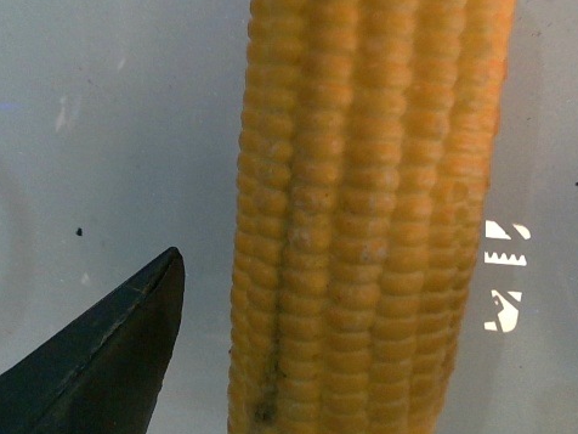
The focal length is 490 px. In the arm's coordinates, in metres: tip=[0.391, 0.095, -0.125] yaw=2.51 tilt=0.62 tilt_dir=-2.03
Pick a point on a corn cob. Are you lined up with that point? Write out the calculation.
Corn cob: pixel (368, 106)
Going straight down, the gripper lands at: (380, 268)
Error right in the image ≈ -0.001 m
Error up in the image ≈ 0.028 m
Image right, in the arm's axes = (cos(yaw), sin(yaw)) = (cos(2.51), sin(2.51)) = (-0.807, 0.590)
Image up, in the arm's axes = (-sin(yaw), cos(yaw)) = (-0.590, -0.807)
Move = error right × image right + error up × image up = -0.001 × (-0.807, 0.590) + 0.028 × (-0.590, -0.807) = (-0.016, -0.023) m
New position = tip + move = (0.391, 0.095) + (-0.016, -0.023) = (0.375, 0.072) m
Distance to move = √((-0.016)² + (-0.023)²) = 0.028 m
Lined up (within 0.02 m)? 0.028 ≥ 0.02, so no
